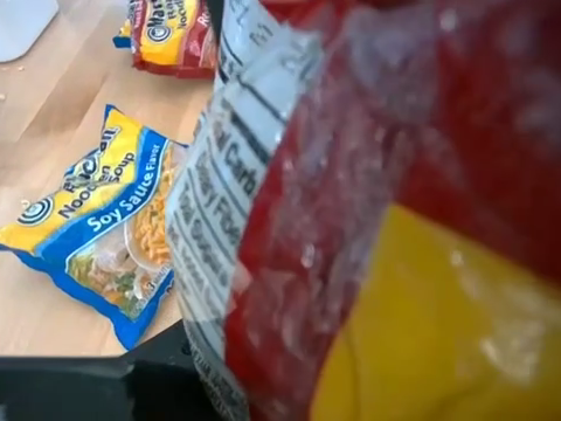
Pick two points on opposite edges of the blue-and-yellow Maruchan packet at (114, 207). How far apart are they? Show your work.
Actual size ~ 12.2 cm
Edge pixels: (60, 286), (164, 137)
Size in pixels = sqrt((164 - 60)**2 + (286 - 137)**2) = 182 px
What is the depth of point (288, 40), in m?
0.066
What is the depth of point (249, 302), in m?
0.062
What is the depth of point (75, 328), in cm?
23.5
